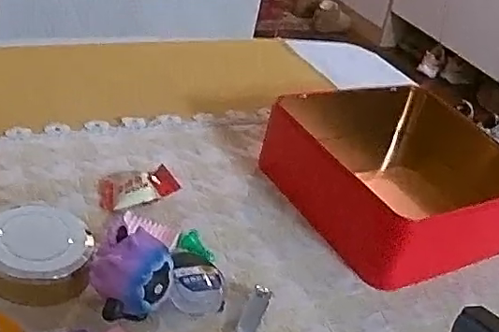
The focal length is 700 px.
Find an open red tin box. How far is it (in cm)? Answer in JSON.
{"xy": [405, 221], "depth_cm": 46.0}
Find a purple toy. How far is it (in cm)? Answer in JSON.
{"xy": [130, 272], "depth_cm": 40.2}
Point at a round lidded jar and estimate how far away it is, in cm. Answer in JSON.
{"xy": [36, 253], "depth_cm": 42.5}
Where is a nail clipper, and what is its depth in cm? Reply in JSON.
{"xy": [249, 318], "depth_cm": 43.5}
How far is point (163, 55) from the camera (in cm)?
75.4
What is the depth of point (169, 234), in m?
0.494
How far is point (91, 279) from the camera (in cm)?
41.3
